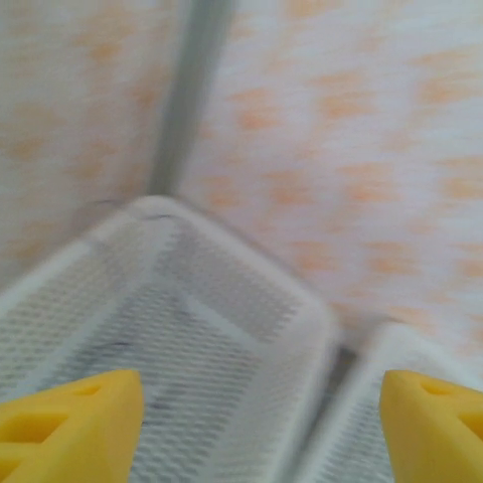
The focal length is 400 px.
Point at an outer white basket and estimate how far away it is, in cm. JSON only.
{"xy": [158, 294], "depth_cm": 48.7}
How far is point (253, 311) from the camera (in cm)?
47.2
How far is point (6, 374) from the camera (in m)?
0.35
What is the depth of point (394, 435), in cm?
8.6
